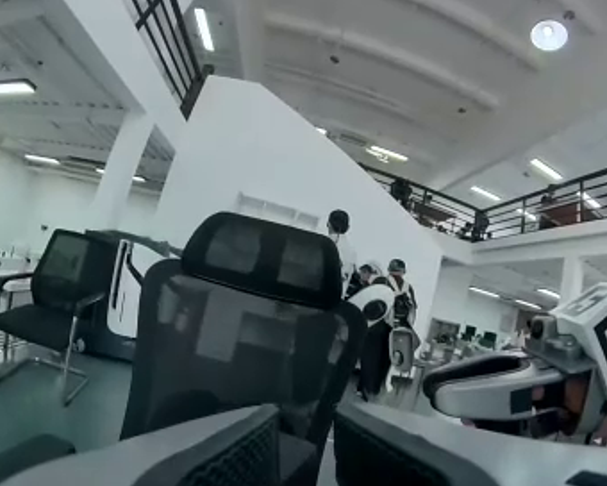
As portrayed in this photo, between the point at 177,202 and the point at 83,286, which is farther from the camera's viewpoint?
the point at 177,202

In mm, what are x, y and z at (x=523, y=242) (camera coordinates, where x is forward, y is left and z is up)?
(3907, -3797, 103)

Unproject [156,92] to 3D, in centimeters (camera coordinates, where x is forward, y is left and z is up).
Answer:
(247.4, 152.2, 161.2)

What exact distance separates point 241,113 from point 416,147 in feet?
20.409

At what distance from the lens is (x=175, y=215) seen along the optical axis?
3159 mm

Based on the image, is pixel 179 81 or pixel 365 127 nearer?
pixel 179 81

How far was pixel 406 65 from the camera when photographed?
5232 millimetres

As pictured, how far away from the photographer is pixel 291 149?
11.514 ft

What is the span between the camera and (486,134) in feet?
19.450

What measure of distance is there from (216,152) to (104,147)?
2.788 m

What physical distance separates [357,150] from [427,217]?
3.805m

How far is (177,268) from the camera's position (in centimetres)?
56.2

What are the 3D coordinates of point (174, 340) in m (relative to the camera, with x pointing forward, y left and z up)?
(0.509, 0.273, -0.200)

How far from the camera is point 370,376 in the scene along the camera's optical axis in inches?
97.73

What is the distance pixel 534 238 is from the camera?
3695mm

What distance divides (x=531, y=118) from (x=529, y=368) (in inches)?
274.20

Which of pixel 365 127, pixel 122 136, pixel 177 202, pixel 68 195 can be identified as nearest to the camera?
pixel 122 136

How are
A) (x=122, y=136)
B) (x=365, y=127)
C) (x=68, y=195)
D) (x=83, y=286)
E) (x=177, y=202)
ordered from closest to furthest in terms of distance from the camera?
1. (x=83, y=286)
2. (x=122, y=136)
3. (x=177, y=202)
4. (x=68, y=195)
5. (x=365, y=127)

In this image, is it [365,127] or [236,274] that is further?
[365,127]

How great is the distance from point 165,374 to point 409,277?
3.519 metres

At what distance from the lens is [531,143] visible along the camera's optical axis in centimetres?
462.4

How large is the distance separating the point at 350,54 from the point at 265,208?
457.4 cm

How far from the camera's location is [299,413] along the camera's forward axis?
1.647 ft
